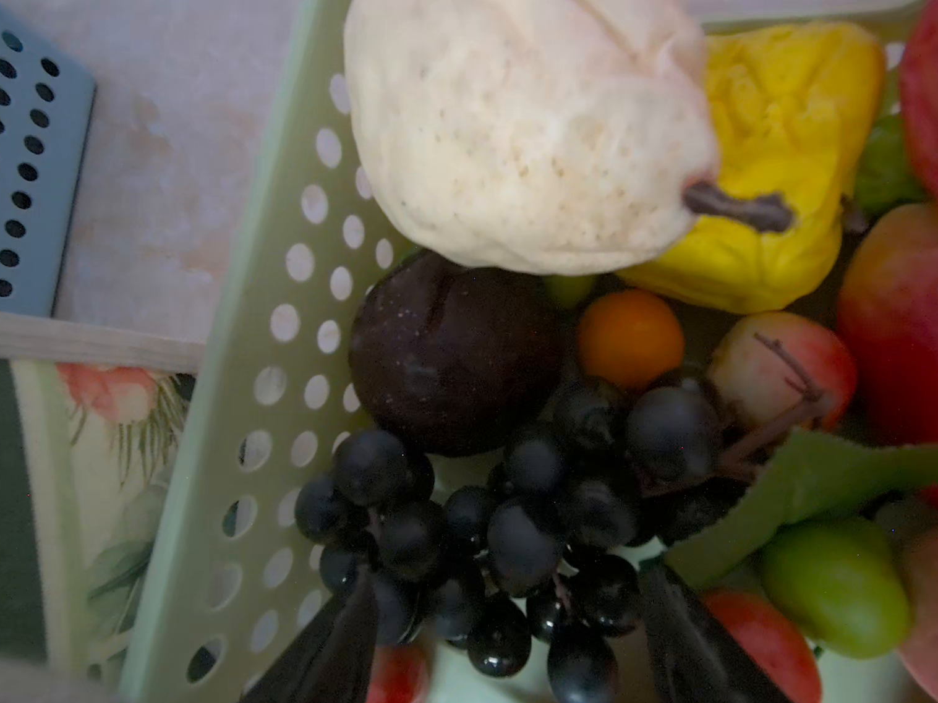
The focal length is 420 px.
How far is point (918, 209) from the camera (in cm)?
9.4
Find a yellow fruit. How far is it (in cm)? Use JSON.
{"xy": [795, 81], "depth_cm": 8.8}
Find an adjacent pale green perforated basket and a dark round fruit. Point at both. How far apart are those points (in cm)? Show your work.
Adjacent pale green perforated basket: pixel (234, 591), depth: about 9.9 cm
Dark round fruit: pixel (581, 660), depth: about 9.8 cm
Offset in the image plane: about 8.4 cm
Depth offset = 9.9 - 9.8 = 0.1 cm
Total distance = sqrt(offset in the image plane^2 + depth offset^2) = sqrt(8.4^2 + 0.1^2) = 8.4 cm
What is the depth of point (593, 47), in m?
0.062
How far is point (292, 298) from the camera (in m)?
0.108
